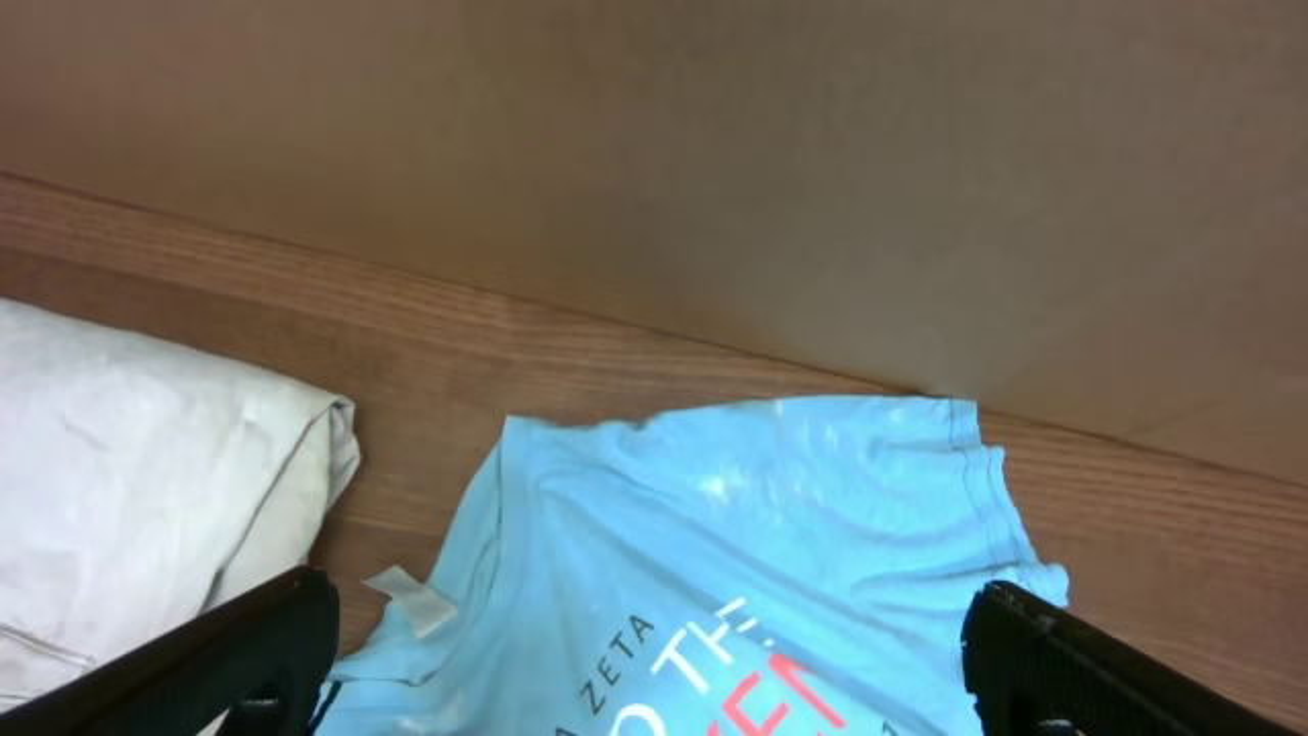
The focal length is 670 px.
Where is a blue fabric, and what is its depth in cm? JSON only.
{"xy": [716, 565], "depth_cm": 40.5}
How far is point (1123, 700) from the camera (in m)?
0.07
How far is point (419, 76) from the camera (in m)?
0.27
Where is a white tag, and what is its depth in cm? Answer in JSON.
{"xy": [424, 606], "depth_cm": 37.3}
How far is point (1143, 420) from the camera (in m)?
0.43
